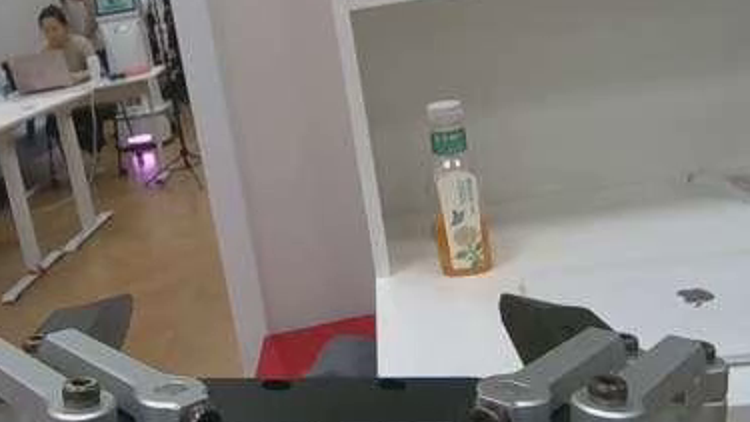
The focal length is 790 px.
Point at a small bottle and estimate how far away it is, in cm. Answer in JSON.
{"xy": [459, 227], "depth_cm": 90.6}
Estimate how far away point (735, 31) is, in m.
1.081
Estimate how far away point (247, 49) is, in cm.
116.6
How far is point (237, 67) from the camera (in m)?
1.173
